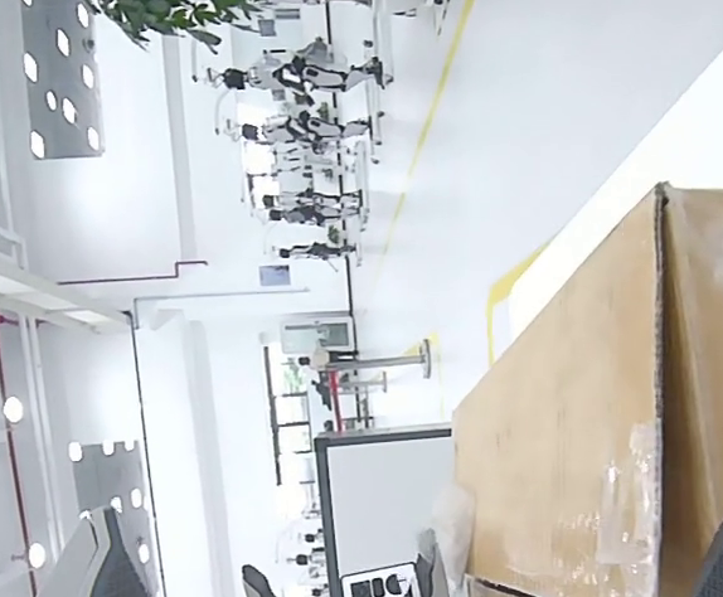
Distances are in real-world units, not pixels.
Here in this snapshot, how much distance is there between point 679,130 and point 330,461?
0.82m

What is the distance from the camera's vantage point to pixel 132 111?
674.6cm

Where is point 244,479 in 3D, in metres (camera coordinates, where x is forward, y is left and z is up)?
(6.198, 1.196, -1.877)

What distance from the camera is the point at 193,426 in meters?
6.34

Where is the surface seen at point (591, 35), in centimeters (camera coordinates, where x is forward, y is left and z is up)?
(193.0, -67.3, 75.5)

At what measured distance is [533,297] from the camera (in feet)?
2.59

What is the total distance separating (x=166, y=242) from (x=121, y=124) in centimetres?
123.0

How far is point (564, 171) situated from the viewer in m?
2.11

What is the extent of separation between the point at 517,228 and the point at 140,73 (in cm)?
538.4

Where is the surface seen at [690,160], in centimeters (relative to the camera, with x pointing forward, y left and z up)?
(43.1, -22.6, 9.4)

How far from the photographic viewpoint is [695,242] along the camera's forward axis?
0.449ft

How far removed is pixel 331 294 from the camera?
648.7 centimetres

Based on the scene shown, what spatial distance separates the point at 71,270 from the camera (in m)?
6.68

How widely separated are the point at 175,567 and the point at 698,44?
631.6 centimetres

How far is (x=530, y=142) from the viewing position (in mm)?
2414

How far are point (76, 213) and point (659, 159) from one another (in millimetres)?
6971

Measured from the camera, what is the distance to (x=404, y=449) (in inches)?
43.67

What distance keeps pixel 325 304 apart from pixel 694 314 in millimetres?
6374
